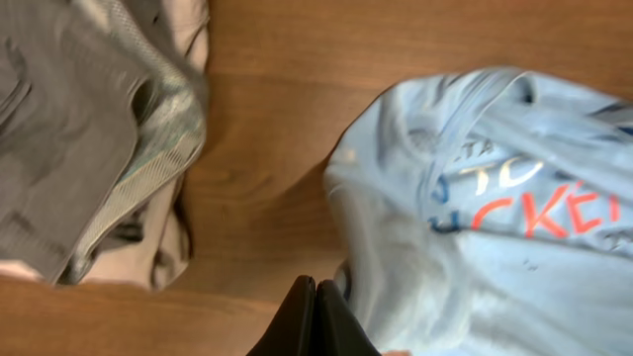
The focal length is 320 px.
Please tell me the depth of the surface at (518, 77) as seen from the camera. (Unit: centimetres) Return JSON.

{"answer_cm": 27.4}

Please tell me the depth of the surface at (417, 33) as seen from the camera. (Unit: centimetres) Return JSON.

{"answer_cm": 29.2}

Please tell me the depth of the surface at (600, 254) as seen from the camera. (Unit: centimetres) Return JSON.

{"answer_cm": 30.8}

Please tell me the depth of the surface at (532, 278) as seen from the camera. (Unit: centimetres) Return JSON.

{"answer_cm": 31.0}

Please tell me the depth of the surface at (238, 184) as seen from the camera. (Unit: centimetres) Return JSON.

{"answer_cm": 30.1}

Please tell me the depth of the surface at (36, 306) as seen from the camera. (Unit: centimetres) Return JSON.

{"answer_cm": 30.8}

